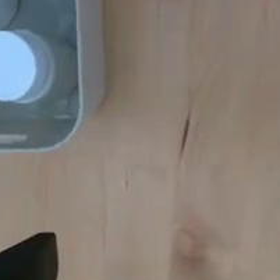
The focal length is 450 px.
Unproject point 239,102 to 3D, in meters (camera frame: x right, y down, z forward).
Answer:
(0.064, -0.024, 0.293)

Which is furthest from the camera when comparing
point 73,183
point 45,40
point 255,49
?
point 73,183

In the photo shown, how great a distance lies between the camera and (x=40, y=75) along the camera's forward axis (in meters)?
0.24

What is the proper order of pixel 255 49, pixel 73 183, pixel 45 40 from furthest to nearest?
1. pixel 73 183
2. pixel 255 49
3. pixel 45 40

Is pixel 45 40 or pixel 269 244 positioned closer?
pixel 45 40

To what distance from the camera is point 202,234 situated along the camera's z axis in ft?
1.01

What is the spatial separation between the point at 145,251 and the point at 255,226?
0.08 metres

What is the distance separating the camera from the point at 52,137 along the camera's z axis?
10.02 inches

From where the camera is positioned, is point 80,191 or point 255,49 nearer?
point 255,49

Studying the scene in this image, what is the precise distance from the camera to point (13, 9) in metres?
0.30

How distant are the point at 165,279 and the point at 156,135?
0.338ft

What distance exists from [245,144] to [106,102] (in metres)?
0.10

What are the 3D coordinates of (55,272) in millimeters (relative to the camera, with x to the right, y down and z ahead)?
(-20, 32, 106)

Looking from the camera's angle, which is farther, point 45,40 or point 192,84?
point 192,84

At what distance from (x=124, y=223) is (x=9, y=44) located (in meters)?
0.14

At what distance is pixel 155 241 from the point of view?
31.3cm

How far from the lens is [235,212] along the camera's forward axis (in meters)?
0.30

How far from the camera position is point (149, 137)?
30.3 cm

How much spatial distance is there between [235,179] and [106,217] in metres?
0.09

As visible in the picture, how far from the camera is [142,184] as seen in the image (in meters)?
0.31

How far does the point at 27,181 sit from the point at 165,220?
10.1 cm

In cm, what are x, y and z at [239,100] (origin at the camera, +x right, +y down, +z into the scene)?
(6.4, -2.5, 29.3)

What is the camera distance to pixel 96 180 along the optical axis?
313mm
